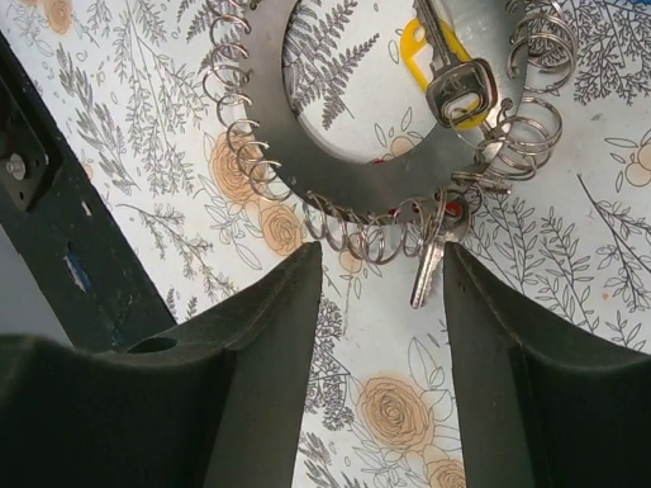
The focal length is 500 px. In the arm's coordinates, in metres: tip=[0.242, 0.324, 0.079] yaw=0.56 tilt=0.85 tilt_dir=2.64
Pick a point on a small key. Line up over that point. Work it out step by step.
Small key: pixel (454, 228)
Spot straight below the gripper: (456, 215)
Error right in the picture ≈ -0.002 m
Error up in the picture ≈ -0.007 m
Picture right, in the arm's axes = (cos(yaw), sin(yaw)) = (cos(0.56), sin(0.56)) = (0.847, 0.531)
Picture up, in the arm's axes = (-sin(yaw), cos(yaw)) = (-0.531, 0.847)
Move = error right × picture right + error up × picture up = -0.002 × (0.847, 0.531) + (-0.007) × (-0.531, 0.847) = (0.002, -0.007) m
Goal = tip + move = (0.242, 0.324) + (0.002, -0.007) = (0.244, 0.317) m
Length of the move = √(0.002² + (-0.007)²) = 0.007 m
Lined up before moving (within 0.02 m)? 0.007 < 0.02, so yes
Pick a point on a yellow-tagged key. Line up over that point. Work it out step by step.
Yellow-tagged key: pixel (412, 47)
Spot straight below the gripper: (456, 215)
Error right in the picture ≈ -0.017 m
Error up in the picture ≈ 0.066 m
Picture right, in the arm's axes = (cos(yaw), sin(yaw)) = (cos(0.56), sin(0.56)) = (0.847, 0.531)
Picture up, in the arm's axes = (-sin(yaw), cos(yaw)) = (-0.531, 0.847)
Move = error right × picture right + error up × picture up = -0.017 × (0.847, 0.531) + 0.066 × (-0.531, 0.847) = (-0.049, 0.047) m
Goal = tip + move = (0.242, 0.324) + (-0.049, 0.047) = (0.193, 0.371) m
Length of the move = √((-0.049)² + 0.047²) = 0.068 m
Lined up before moving (within 0.02 m)? 0.068 ≥ 0.02, so no
